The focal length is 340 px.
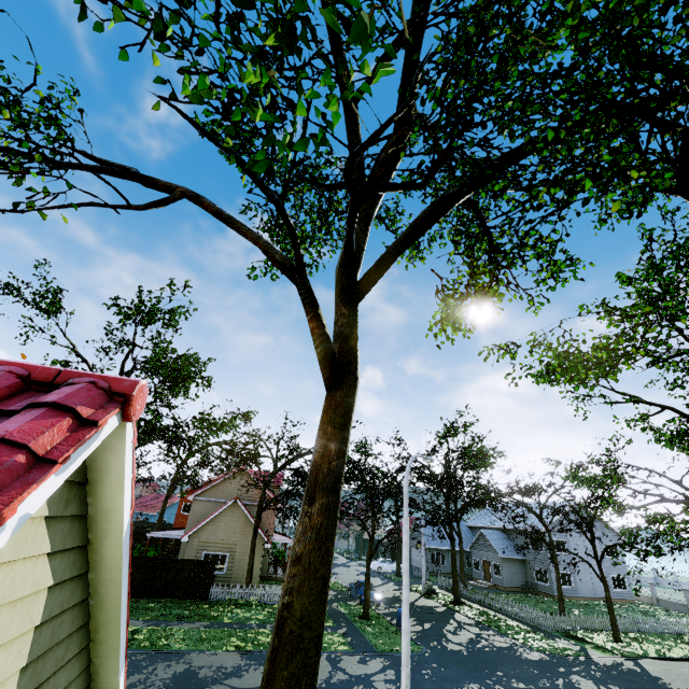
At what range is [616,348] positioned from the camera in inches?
400

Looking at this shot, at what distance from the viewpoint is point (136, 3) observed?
4016 mm

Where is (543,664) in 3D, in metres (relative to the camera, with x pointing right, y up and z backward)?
(10.37, -16.72, -17.98)

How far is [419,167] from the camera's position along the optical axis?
804cm

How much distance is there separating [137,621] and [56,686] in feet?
69.7

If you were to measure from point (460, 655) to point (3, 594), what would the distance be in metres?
23.5

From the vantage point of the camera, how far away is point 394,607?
27.2 meters

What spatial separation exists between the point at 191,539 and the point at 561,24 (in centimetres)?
3465

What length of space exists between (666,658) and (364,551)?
1904 inches

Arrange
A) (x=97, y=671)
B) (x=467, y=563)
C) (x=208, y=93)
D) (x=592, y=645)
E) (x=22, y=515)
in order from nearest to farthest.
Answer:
(x=22, y=515), (x=97, y=671), (x=208, y=93), (x=592, y=645), (x=467, y=563)

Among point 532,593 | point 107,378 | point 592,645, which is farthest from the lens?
point 532,593

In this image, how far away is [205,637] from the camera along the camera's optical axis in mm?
17219

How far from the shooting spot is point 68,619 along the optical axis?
3119mm

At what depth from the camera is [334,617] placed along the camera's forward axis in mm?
22750

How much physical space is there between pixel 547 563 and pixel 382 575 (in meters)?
18.7

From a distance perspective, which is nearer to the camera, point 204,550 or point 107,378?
point 107,378

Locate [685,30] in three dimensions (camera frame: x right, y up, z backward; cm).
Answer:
(626, 576, -633)

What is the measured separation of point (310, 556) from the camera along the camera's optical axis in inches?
285

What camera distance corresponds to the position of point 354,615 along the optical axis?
23766 millimetres

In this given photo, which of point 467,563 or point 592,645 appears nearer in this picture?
point 592,645

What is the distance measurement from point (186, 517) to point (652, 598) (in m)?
54.5

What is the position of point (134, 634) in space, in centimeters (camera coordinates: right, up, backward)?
(-1032, -1423, -1689)

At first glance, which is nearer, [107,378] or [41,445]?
[41,445]
